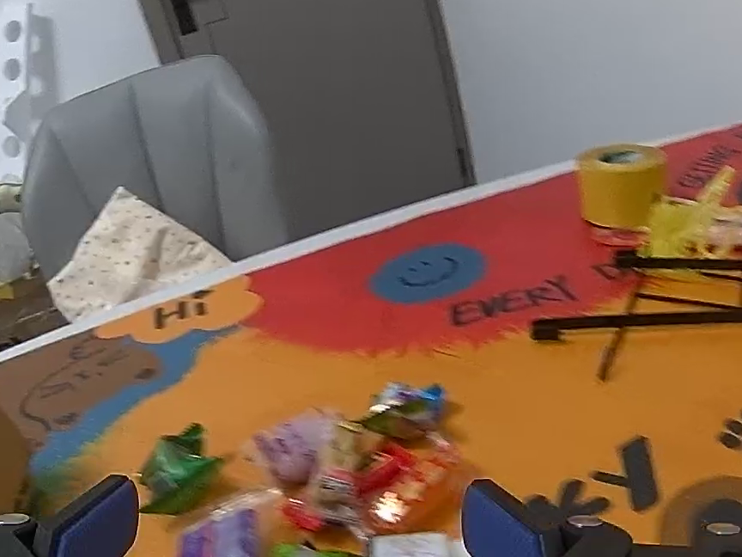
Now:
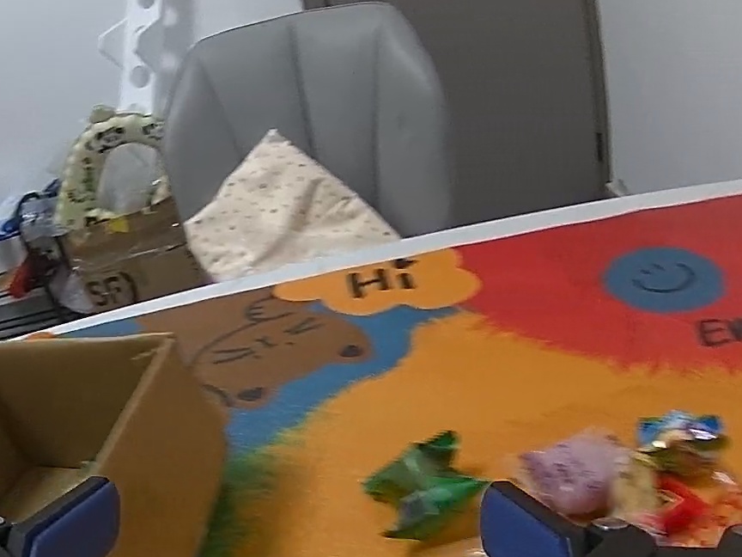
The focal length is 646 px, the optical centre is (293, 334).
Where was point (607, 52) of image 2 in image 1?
[458, 69]
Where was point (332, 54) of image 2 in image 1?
[168, 109]
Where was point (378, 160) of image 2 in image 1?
[219, 203]
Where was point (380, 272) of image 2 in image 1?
[181, 303]
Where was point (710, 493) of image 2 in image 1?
[423, 452]
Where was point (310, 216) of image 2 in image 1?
[161, 263]
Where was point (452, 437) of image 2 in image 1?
[200, 429]
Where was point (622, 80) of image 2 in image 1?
[474, 94]
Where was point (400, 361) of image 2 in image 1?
[184, 376]
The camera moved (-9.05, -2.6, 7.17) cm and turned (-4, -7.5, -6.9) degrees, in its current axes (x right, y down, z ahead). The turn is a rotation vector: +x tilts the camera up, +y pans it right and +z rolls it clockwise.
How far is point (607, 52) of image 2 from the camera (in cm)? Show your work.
Same point in image 1: (458, 69)
Lens distortion: too large to triangulate
Depth by eye ≈ 164.4 cm
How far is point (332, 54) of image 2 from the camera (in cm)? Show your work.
Same point in image 1: (168, 109)
Lens distortion: too large to triangulate
Depth by eye ≈ 98.2 cm
